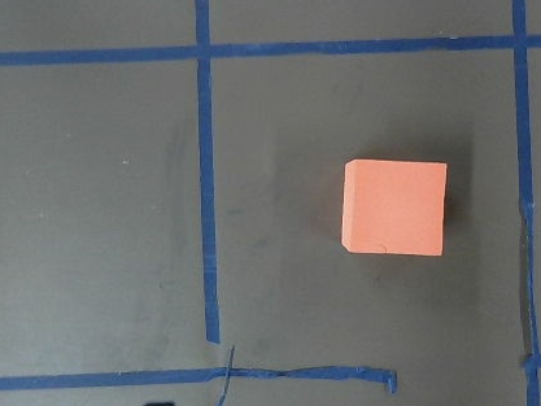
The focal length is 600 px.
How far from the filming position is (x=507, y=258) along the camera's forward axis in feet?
1.442

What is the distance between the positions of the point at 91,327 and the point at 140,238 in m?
0.076

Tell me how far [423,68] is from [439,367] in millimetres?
224

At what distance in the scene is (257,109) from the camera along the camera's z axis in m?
0.446

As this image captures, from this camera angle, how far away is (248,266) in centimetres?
44.9

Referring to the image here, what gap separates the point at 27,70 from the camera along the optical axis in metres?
0.453

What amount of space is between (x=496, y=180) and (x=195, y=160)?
8.82 inches

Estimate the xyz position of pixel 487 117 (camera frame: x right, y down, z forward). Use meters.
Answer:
(0.161, -0.064, 0.438)

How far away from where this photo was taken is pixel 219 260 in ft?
1.477

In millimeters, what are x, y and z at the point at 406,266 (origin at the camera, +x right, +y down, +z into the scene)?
(101, 47, 444)

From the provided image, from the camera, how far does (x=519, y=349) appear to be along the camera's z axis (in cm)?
44.1

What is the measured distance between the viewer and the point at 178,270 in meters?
0.452

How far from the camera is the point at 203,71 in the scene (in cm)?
44.7

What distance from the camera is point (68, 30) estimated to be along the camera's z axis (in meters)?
0.451

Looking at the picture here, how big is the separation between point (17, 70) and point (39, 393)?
23.9 centimetres

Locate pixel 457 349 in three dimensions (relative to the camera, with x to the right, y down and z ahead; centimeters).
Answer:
(14.0, 11.0, 44.3)

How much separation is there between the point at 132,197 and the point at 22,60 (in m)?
0.129

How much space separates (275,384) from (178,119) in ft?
0.686
